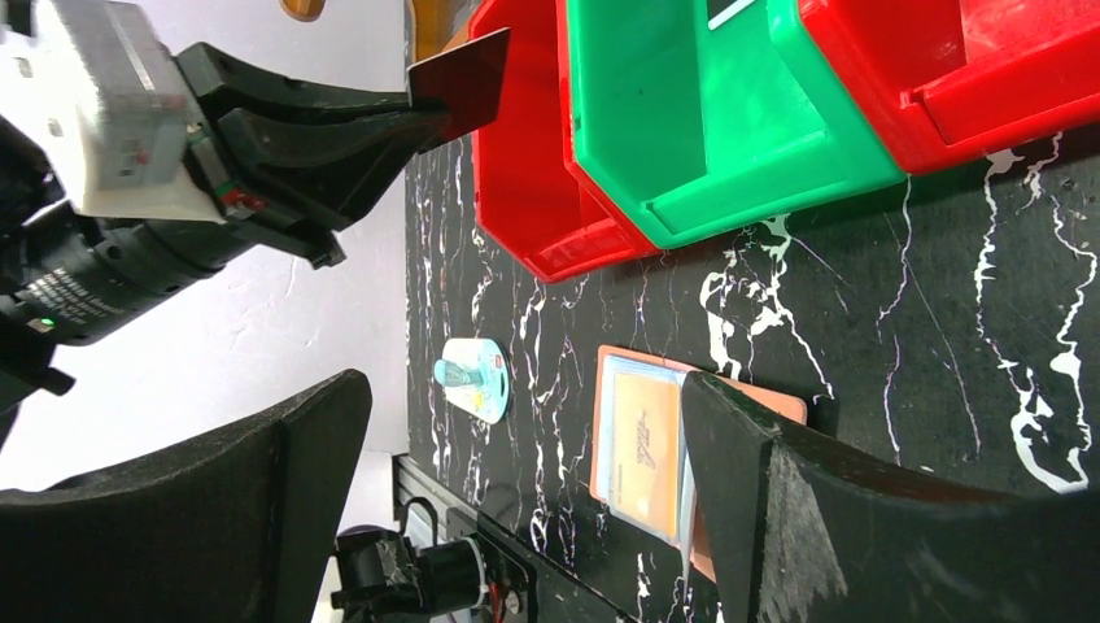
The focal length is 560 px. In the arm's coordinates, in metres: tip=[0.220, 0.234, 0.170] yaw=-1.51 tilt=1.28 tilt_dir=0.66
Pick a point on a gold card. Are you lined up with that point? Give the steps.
Gold card: at (647, 396)
Where the gripper would land, going straight down: (869, 365)
Error right in the picture ≈ -0.125 m
Error up in the picture ≈ -0.021 m
Picture right, in the arm's axes = (cos(yaw), sin(yaw)) = (cos(-1.51), sin(-1.51)) = (0.061, -0.998)
Picture up, in the arm's axes = (-sin(yaw), cos(yaw)) = (0.998, 0.061)
Move = error right × picture right + error up × picture up = -0.125 × (0.061, -0.998) + (-0.021) × (0.998, 0.061) = (-0.029, 0.123) m
Target = tip + move = (0.220, 0.234) + (-0.029, 0.123) = (0.191, 0.357) m
Distance to move = √((-0.029)² + 0.123²) = 0.126 m
Lined up (within 0.02 m)? 0.126 ≥ 0.02, so no
